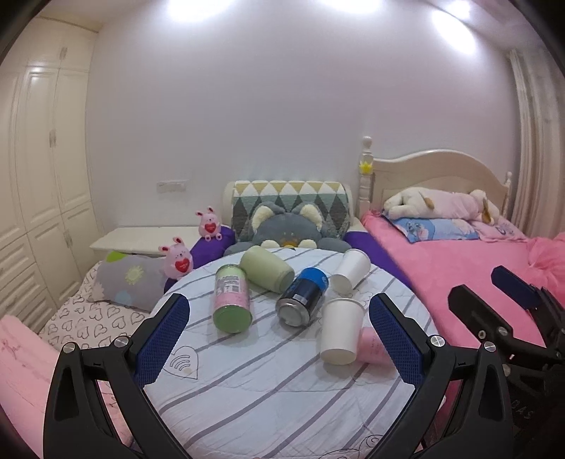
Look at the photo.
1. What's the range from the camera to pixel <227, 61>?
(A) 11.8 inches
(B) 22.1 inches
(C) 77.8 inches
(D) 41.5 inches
D
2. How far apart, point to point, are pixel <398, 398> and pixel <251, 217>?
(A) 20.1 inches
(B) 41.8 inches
B
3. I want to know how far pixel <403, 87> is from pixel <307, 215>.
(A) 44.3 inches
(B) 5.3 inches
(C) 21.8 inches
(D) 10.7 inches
A
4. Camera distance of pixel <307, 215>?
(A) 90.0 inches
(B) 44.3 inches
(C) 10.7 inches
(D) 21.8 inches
B
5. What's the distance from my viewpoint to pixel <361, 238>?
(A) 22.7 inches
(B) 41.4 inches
B
